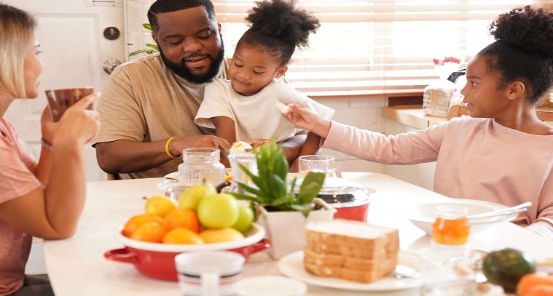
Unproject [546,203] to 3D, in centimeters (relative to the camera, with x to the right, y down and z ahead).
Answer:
(75, 15, 199)

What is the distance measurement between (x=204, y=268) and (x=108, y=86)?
1606 mm

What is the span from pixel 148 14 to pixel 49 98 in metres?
1.03

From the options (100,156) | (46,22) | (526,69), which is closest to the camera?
(526,69)

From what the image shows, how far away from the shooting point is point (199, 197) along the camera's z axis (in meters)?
1.31

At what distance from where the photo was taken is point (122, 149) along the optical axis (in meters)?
2.41

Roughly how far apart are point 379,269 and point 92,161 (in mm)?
2643

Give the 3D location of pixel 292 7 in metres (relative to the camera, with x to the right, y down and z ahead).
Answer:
(0.06, -0.52, 2.58)

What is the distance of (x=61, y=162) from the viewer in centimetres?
153

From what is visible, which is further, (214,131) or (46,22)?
(46,22)

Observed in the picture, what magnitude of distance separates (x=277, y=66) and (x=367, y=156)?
0.48 meters

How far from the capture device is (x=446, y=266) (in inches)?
50.7

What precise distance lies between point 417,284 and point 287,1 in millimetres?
1633

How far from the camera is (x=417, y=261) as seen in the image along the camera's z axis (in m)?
1.33

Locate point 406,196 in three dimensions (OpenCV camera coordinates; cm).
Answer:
(37, 14, 200)

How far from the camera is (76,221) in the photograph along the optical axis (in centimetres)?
155

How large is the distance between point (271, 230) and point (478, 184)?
3.14ft

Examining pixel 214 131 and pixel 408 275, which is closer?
pixel 408 275

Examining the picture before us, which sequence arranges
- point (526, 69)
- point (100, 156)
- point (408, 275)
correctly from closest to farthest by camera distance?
point (408, 275), point (526, 69), point (100, 156)

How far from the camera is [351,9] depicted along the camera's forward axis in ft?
12.2

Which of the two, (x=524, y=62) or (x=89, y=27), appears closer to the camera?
(x=524, y=62)

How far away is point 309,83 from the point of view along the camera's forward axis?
374 centimetres

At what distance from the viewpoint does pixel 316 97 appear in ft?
12.3
